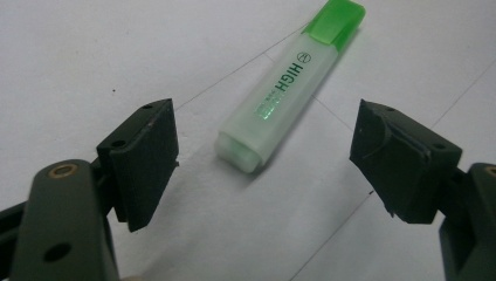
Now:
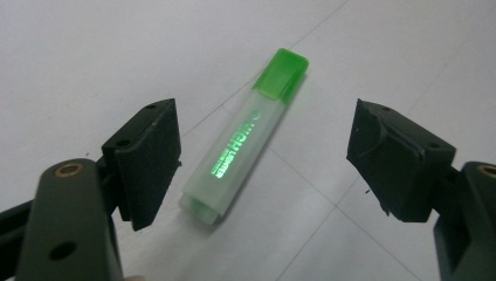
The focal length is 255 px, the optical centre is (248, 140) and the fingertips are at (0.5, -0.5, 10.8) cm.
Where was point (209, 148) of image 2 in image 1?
[252, 89]
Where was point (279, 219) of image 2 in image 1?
[327, 176]
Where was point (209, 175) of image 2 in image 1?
[254, 114]
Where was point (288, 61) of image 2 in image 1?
[343, 7]
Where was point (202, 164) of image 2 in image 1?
[246, 102]
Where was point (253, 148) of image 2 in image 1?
[302, 92]
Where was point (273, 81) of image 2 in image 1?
[325, 27]
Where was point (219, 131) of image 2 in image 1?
[261, 76]
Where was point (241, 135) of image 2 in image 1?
[290, 76]
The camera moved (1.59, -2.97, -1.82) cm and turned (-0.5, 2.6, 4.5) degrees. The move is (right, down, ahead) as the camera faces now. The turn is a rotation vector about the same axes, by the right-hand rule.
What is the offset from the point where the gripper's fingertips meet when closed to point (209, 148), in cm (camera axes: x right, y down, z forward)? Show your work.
Same point in image 1: (252, 89)
Lens distortion: small
Without the rotation = (252, 89) rotated by (0.5, -2.6, -4.5) degrees = (236, 87)
Shift in y = 87 − 148 = -61 px
Pixels from centre = 87 − 140 = -53 px
Depth = (focal length × move down − pixels from centre × move ahead) ÷ shift = (255 × (-2.97) − (-53) × (-1.82)) ÷ (-61) = (-757.35 − 96.46) ÷ (-61) = -853.81 ÷ (-61) = 14.0 cm
Right of the camera = (x − centre x) × depth ÷ focal length = (209 − 248) × 14.0 ÷ 255 = -2.1 cm
Down from the camera = (y − centre y) × depth ÷ focal length = (148 − 140) × 14.0 ÷ 255 = 0.4 cm
From the fingertips = (right, down, depth) − fingertips = (-2.1, 0.4, 14.0) − (0.5, -0.5, 10.8) = (-2.6, 0.9, 3.2) cm
Between the fingers? no
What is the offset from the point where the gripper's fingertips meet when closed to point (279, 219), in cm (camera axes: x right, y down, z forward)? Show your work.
Same point in image 1: (327, 176)
Lens distortion: small
Without the rotation = (327, 176) rotated by (0.5, -2.6, -4.5) degrees = (317, 168)
Shift in y = 168 − 219 = -51 px
Pixels from centre = 168 − 140 = 28 px
Depth = (focal length × move down − pixels from centre × move ahead) ÷ shift = (255 × (-2.97) − 28 × (-1.82)) ÷ (-51) = (-757.35 − (-50.96)) ÷ (-51) = -706.39 ÷ (-51) = 13.9 cm
Right of the camera = (x − centre x) × depth ÷ focal length = (279 − 248) × 13.9 ÷ 255 = 1.7 cm
Down from the camera = (y − centre y) × depth ÷ focal length = (219 − 140) × 13.9 ÷ 255 = 4.3 cm
From the fingertips = (right, down, depth) − fingertips = (1.7, 4.3, 13.9) − (0.5, -0.5, 10.8) = (1.2, 4.8, 3.1) cm
Between the fingers? no
